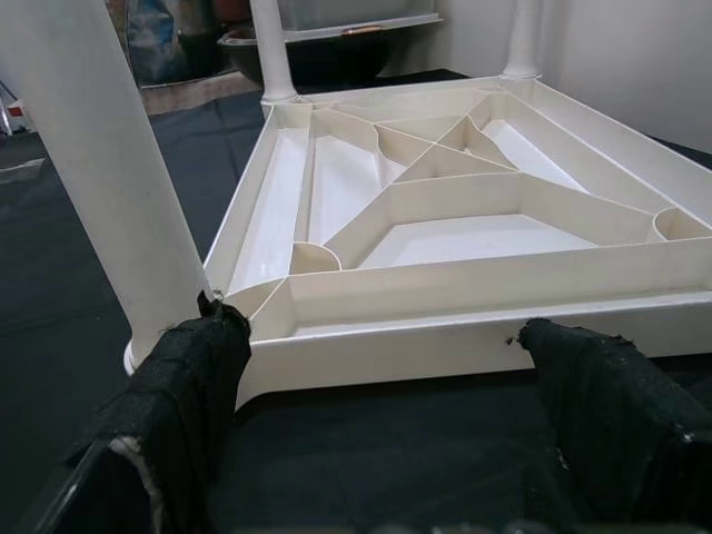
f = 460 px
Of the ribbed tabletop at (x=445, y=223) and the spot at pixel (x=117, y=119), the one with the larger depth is the ribbed tabletop at (x=445, y=223).
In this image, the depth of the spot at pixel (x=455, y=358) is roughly 185 mm.
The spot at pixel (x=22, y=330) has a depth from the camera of 269 mm.
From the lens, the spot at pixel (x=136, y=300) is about 154 mm away.
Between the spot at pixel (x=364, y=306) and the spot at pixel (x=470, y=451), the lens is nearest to the spot at pixel (x=470, y=451).
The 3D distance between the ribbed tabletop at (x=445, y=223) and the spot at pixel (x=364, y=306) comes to 116 mm.
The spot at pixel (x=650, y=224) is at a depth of 235 mm.
